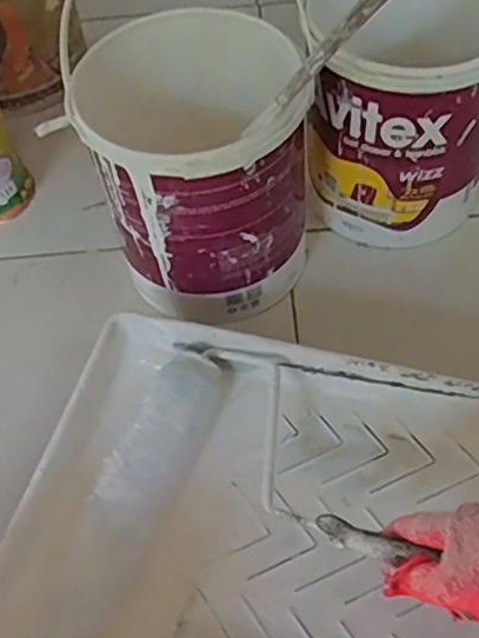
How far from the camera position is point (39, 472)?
48.0 cm

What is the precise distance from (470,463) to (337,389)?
0.119m

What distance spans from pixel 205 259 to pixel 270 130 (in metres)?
0.123

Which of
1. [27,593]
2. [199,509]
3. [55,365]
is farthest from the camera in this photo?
[55,365]

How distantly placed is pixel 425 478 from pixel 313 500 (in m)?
0.087

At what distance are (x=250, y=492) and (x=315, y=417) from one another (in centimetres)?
8.1

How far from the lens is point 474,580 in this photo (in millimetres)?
331

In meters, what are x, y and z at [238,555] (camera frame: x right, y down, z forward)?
(-0.001, 0.173, 0.474)

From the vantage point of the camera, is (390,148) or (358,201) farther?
(358,201)

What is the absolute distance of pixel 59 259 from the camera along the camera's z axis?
2.299 ft

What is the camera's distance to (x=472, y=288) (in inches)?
25.84

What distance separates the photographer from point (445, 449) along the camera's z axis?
49.9cm

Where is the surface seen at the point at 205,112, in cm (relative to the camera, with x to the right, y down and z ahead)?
(-2.8, -17.8, 62.1)

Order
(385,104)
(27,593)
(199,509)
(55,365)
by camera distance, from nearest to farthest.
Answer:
(27,593), (199,509), (385,104), (55,365)

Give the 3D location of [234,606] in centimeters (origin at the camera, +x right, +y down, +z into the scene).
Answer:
(-0.3, 20.3, 45.1)

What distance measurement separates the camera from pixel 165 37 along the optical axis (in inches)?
23.55

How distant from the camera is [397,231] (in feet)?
2.161

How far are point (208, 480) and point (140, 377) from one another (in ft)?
0.383

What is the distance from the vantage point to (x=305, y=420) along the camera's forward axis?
530mm

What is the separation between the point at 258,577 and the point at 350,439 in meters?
0.129

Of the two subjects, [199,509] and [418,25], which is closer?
[199,509]

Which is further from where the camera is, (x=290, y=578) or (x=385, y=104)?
(x=385, y=104)

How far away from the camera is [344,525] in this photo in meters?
0.407
